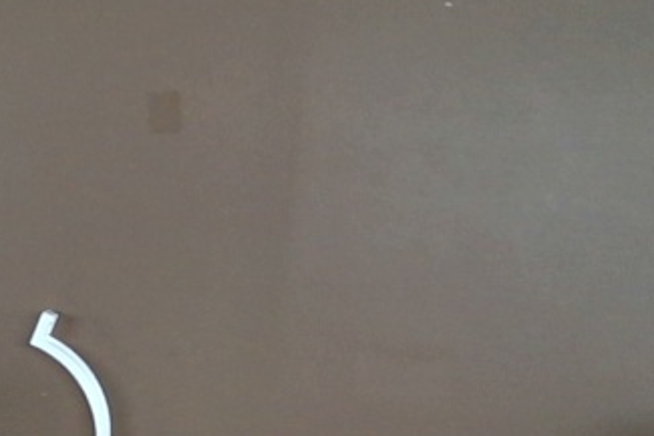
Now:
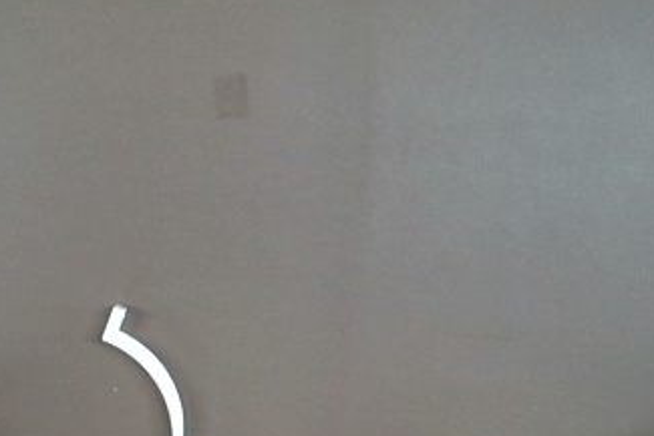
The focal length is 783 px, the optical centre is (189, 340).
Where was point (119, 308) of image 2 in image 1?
[49, 314]
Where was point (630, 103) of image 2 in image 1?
[547, 133]
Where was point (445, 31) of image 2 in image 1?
[372, 57]
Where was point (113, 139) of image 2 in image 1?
[49, 149]
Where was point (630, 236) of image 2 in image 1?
[546, 261]
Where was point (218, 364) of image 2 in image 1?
[145, 372]
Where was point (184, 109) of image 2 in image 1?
[118, 122]
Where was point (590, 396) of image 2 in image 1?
[506, 415]
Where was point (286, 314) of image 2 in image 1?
[213, 325]
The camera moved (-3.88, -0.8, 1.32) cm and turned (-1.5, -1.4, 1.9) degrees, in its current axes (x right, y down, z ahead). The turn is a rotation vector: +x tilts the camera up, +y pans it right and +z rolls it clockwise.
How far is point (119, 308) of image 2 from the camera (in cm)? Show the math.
Match in image 1: (49, 314)
Lens distortion: small
With the camera's turn undone = (49, 314) rotated by (1.5, 1.4, -1.9) degrees = (67, 298)
Disparity in x = 67 - 119 = -52 px
Pixels from centre = 67 - 189 = -122 px
Depth = (focal length * move right - pixels from centre * move ahead) / disparity = (783 * (-3.88) - (-122) * 1.32) / (-52) = (-3038.04 - (-161.04)) / (-52) = -2877 / (-52) = 55.3 cm
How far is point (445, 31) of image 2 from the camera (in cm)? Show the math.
Match in image 1: (372, 57)
Lens distortion: small
With the camera's turn undone = (372, 57) rotated by (1.5, 1.4, -1.9) degrees = (384, 25)
Disparity in x = 384 - 445 = -61 px
Pixels from centre = 384 - 189 = 195 px
Depth = (focal length * move right - pixels from centre * move ahead) / disparity = (783 * (-3.88) - 195 * 1.32) / (-61) = (-3038.04 - 257.4) / (-61) = -3295.44 / (-61) = 54.0 cm
